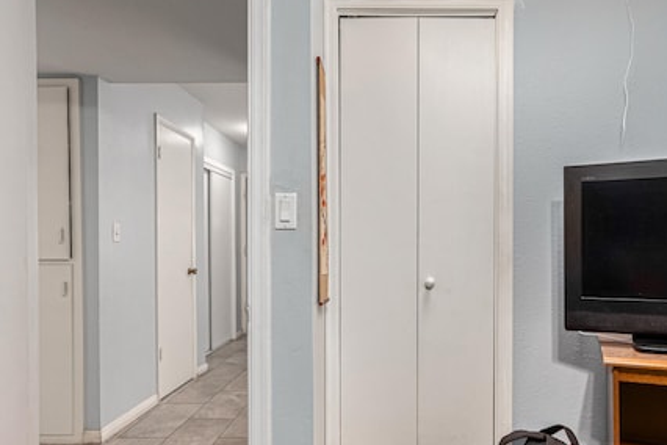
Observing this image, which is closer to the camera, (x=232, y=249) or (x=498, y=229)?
(x=498, y=229)

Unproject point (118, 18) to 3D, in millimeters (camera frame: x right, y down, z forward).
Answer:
(-1000, -946, 2499)

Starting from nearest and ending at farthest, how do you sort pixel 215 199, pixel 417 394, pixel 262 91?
1. pixel 262 91
2. pixel 417 394
3. pixel 215 199

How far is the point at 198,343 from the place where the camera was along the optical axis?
4.54 m

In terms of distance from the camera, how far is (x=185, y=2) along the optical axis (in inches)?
92.5

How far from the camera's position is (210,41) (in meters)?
2.77

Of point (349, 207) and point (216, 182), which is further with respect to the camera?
point (216, 182)

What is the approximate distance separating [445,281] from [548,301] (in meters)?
0.42

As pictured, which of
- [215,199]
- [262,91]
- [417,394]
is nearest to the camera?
[262,91]

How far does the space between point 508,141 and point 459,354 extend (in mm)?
851

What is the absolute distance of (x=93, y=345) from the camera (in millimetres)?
3004

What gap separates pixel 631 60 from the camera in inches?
76.0

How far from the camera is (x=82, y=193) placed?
121 inches

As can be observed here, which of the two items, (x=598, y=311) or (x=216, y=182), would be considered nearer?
(x=598, y=311)

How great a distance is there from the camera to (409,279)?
6.36 feet

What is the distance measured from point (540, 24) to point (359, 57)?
2.36ft

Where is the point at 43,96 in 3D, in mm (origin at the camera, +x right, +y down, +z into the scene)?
(-1689, -724, 3105)

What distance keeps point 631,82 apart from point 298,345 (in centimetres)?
162

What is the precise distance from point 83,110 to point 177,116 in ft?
3.78

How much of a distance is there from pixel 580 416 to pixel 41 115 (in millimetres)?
3240

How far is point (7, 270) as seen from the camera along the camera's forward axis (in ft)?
5.07

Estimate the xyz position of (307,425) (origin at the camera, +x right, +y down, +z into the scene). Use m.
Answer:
(-0.08, 0.64, 1.53)

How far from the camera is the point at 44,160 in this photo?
3.08 metres
